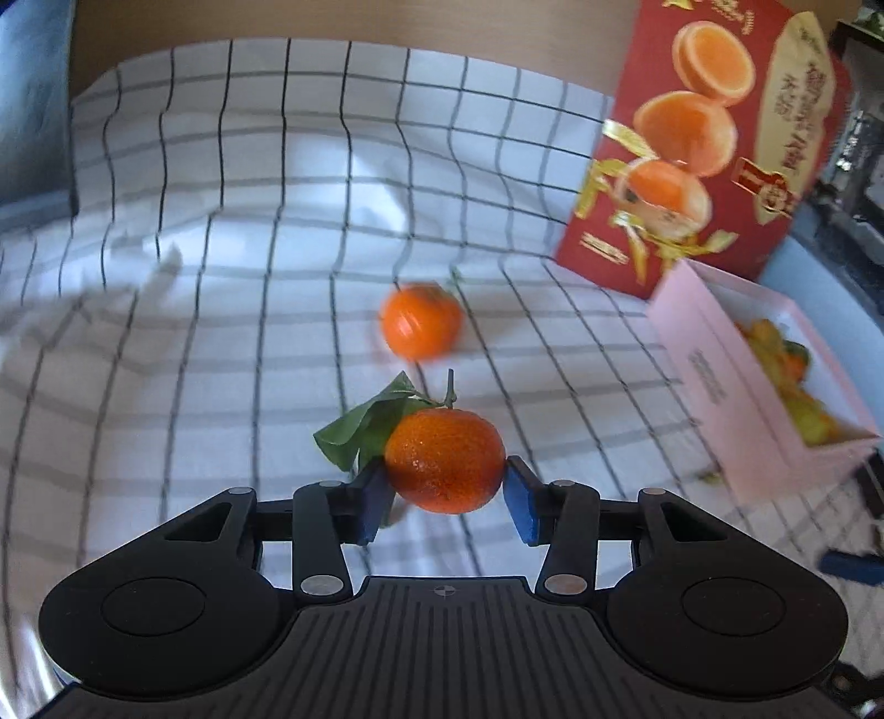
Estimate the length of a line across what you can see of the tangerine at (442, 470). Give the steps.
Real span ≈ 3.5 cm
Edges: (436, 512), (451, 409)
Apparent span = √((451 − 436)² + (512 − 409)²) = 104 px
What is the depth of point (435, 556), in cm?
17.0
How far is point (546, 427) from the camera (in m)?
0.23
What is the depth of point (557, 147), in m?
0.34
